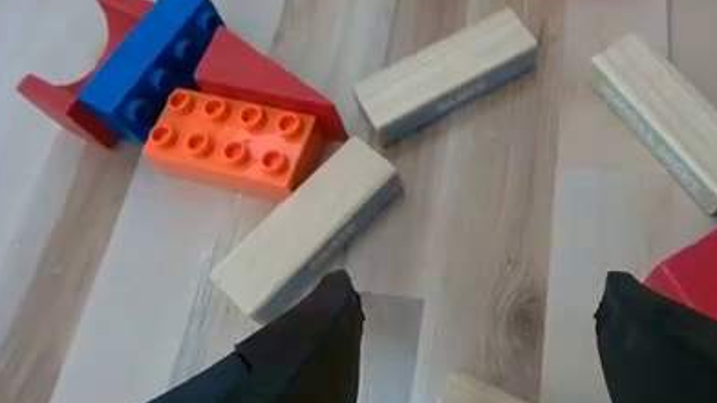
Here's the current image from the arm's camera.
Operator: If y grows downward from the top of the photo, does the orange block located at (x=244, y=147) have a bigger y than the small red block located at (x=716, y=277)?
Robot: No
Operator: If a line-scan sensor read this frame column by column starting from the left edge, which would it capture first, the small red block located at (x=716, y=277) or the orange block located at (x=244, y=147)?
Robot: The orange block
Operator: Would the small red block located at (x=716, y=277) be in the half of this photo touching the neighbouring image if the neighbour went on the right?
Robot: Yes
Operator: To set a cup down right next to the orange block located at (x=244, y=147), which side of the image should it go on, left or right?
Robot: Left
